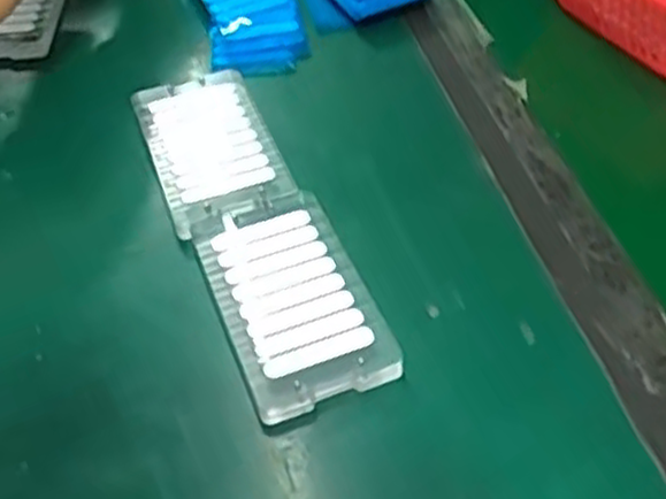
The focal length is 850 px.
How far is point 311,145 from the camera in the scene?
494 mm

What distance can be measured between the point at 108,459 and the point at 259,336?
0.084 metres

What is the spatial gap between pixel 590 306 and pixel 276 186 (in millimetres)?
175

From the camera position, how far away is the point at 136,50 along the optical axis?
551mm

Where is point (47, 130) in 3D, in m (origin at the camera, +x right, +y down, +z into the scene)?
(-0.174, -0.073, 0.522)

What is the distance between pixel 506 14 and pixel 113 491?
49.4 centimetres

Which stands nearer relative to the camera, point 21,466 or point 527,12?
point 21,466

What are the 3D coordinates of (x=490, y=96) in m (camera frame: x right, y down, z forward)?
(0.098, -0.095, 0.523)

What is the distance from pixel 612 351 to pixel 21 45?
42.0 cm

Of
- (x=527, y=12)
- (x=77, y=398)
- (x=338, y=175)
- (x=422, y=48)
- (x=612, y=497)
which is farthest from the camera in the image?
(x=527, y=12)

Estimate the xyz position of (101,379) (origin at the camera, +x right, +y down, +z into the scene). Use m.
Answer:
(-0.104, 0.059, 0.386)

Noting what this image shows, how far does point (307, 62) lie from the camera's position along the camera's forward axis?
558mm

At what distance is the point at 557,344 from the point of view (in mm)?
389

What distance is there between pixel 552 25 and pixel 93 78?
1.106ft

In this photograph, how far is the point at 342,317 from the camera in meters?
0.393

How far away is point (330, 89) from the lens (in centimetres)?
53.7

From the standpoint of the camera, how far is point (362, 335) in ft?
1.270

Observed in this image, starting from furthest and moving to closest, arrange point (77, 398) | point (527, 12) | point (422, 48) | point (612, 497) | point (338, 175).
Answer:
1. point (527, 12)
2. point (422, 48)
3. point (338, 175)
4. point (77, 398)
5. point (612, 497)

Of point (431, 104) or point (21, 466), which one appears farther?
point (431, 104)

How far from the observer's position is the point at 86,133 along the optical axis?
50.9 centimetres

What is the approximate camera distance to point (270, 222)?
0.436 m

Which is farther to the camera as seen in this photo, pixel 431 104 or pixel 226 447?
pixel 431 104

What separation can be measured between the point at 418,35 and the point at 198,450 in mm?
329
